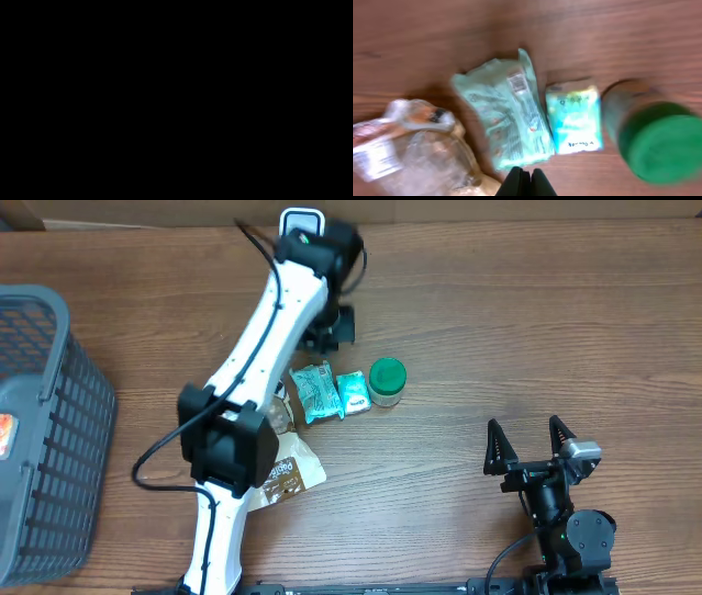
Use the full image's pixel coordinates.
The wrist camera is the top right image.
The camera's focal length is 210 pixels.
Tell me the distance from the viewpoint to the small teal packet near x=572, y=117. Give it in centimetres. 20.8 centimetres.
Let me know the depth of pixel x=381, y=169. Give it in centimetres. 22.2 centimetres.
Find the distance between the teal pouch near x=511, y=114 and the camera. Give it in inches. 8.4 inches.
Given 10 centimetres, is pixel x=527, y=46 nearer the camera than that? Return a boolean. False
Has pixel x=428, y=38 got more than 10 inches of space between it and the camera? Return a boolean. False
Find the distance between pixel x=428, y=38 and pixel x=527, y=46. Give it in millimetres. 100 millimetres.
